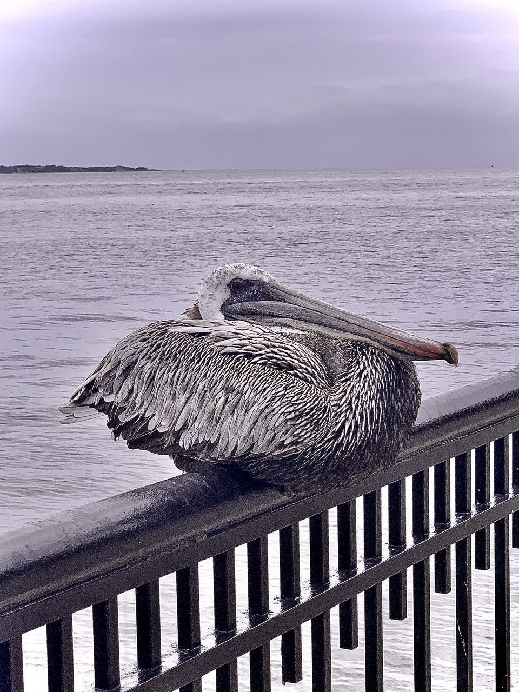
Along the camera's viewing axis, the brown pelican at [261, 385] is 190 centimetres out.
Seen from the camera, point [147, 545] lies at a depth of 168 centimetres.
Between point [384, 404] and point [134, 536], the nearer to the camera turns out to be point [134, 536].
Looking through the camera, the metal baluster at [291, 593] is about 188 centimetres away.
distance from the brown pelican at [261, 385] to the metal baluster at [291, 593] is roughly 26 centimetres
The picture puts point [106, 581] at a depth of 165 centimetres.
